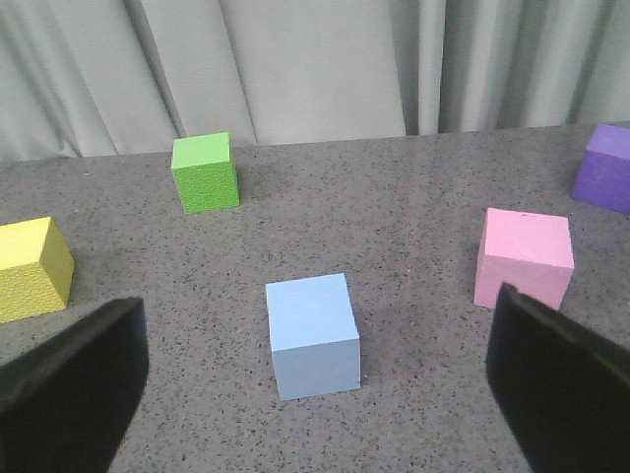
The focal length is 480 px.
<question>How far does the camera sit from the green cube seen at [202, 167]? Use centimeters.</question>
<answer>approximately 49.6 centimeters</answer>
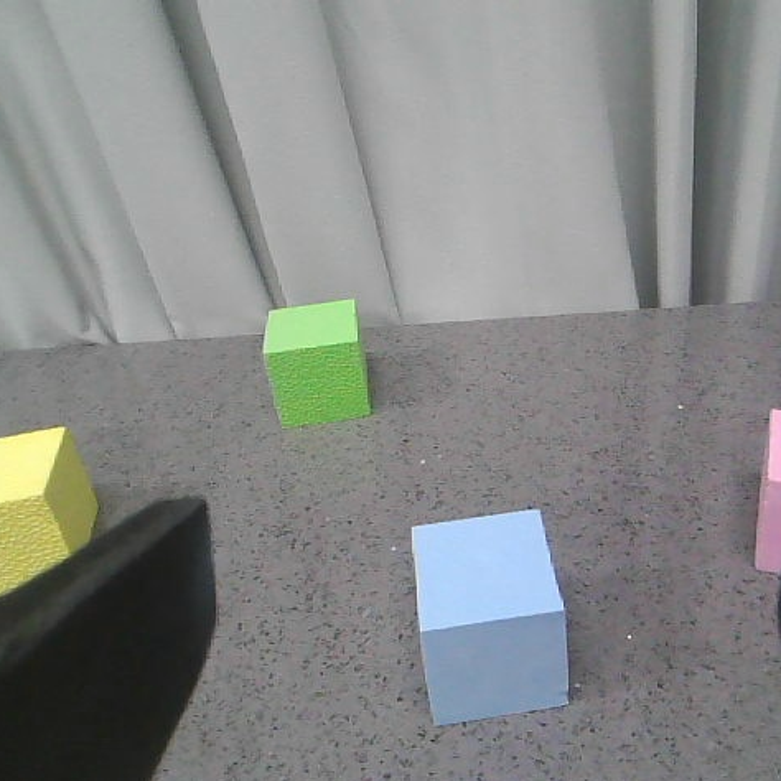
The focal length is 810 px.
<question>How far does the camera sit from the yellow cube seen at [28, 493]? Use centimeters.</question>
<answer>approximately 40.9 centimeters</answer>
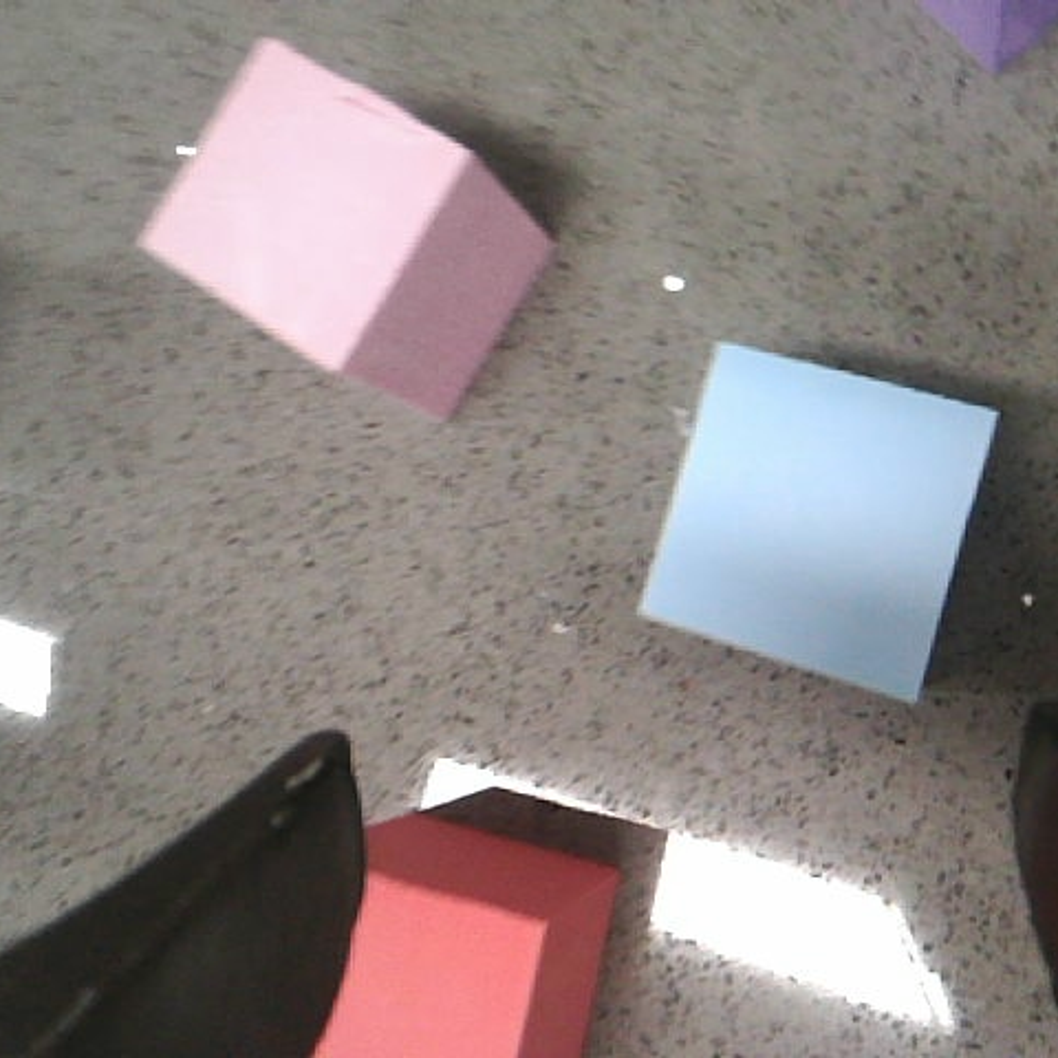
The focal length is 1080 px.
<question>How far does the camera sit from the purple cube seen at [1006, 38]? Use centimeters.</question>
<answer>approximately 26.9 centimeters</answer>
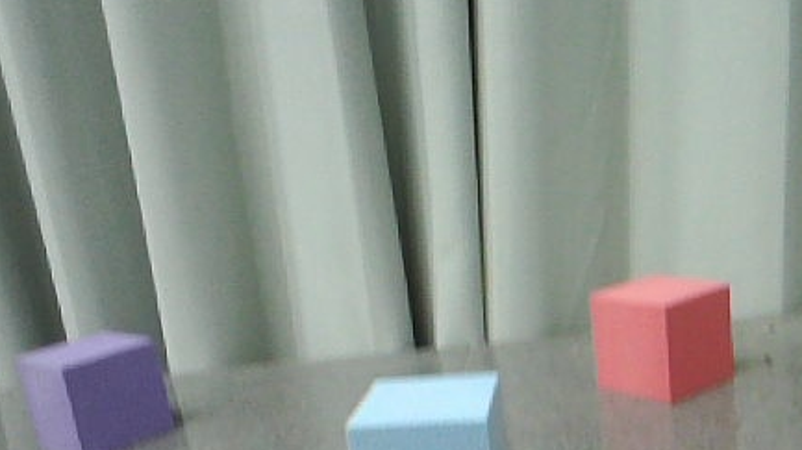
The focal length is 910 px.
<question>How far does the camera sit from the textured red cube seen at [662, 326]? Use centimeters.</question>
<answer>approximately 52.6 centimeters</answer>
